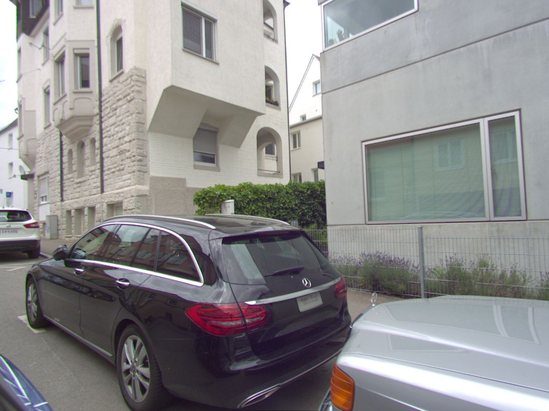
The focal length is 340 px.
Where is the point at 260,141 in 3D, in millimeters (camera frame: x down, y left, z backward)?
(-3202, 687, -17589)

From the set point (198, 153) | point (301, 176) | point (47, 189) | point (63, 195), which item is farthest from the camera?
point (301, 176)

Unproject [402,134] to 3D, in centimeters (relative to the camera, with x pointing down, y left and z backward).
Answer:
(-130, -242, -640)

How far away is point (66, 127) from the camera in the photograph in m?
14.5

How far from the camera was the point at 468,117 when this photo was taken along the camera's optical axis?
18.5 ft

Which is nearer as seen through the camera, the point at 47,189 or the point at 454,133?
the point at 454,133

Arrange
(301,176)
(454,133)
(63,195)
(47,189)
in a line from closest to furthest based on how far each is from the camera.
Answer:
1. (454,133)
2. (63,195)
3. (47,189)
4. (301,176)

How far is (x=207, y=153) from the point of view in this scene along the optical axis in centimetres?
1341

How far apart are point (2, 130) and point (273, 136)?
34.6 metres

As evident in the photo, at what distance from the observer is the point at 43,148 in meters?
18.6

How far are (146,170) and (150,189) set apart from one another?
2.02ft

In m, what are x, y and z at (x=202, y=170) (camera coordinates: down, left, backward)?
(-1.29, 2.72, -13.00)

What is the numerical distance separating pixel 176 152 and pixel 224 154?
7.11ft

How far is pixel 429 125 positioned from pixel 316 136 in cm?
1860

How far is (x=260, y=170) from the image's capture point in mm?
15616

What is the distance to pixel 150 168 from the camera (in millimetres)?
11529

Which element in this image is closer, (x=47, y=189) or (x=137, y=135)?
(x=137, y=135)

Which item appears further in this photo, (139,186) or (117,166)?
(117,166)

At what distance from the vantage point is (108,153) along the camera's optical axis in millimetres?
12672

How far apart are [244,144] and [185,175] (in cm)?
333

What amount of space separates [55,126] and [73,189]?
4033 millimetres

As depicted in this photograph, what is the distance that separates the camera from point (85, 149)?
1480 centimetres

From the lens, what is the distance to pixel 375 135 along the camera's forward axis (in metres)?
6.80
